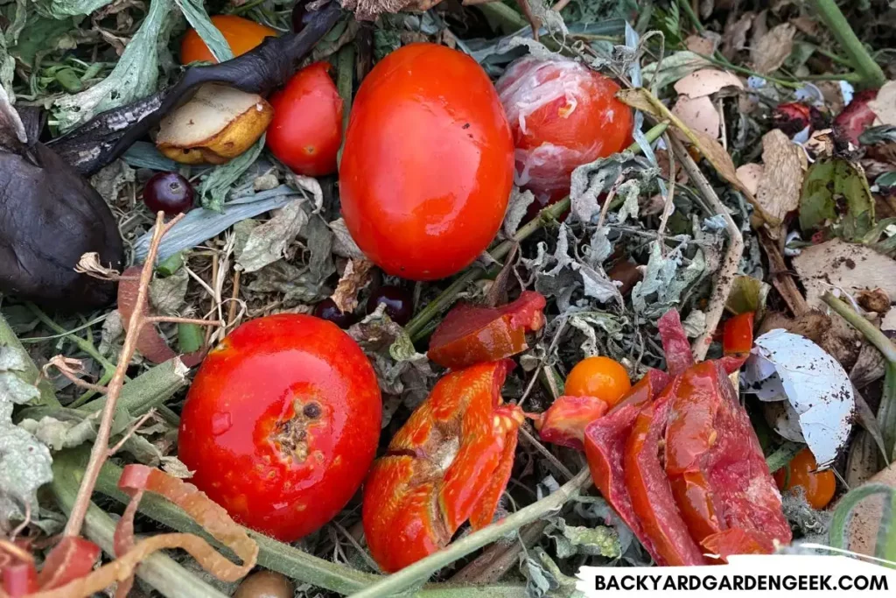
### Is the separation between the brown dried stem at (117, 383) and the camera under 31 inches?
yes

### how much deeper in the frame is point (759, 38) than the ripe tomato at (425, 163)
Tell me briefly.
4.5 inches more distance.

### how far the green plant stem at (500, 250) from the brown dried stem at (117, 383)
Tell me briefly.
Approximately 6.1 inches.

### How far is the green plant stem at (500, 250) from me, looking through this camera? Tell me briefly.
It's 16.3 inches away.

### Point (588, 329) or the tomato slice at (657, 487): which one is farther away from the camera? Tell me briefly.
Farther: point (588, 329)

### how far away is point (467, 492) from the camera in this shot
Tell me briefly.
Depth: 13.7 inches.

